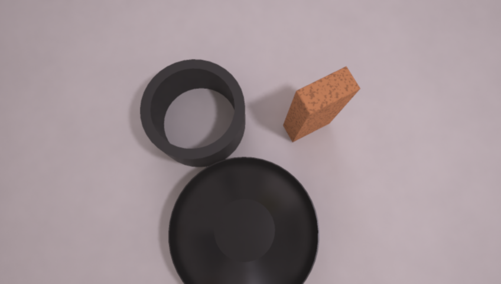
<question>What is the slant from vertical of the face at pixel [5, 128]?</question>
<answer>90°.</answer>
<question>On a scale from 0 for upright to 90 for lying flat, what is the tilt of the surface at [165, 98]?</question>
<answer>0°.</answer>
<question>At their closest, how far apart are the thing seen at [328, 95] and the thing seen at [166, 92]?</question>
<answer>0.04 m.</answer>
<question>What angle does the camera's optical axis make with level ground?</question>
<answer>77°.</answer>
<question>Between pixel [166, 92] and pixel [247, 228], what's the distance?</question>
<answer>0.15 m.</answer>
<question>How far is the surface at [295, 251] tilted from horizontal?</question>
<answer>37°.</answer>
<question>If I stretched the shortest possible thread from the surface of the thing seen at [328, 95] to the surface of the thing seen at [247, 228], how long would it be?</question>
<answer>0.03 m.</answer>
